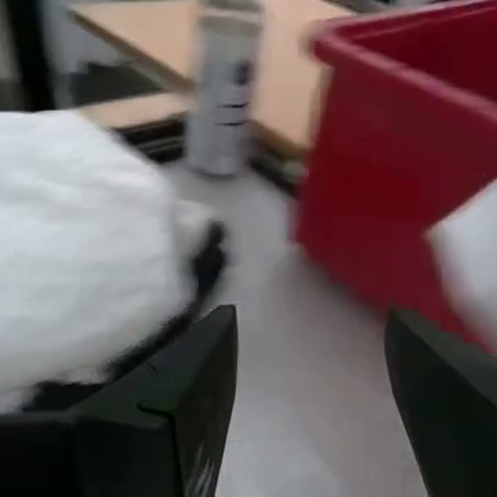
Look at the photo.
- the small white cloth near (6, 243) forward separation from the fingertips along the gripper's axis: 5.7 in
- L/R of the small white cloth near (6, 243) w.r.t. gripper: Left
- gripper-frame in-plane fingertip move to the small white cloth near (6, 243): 6.4 in to the left, 1.2 in down
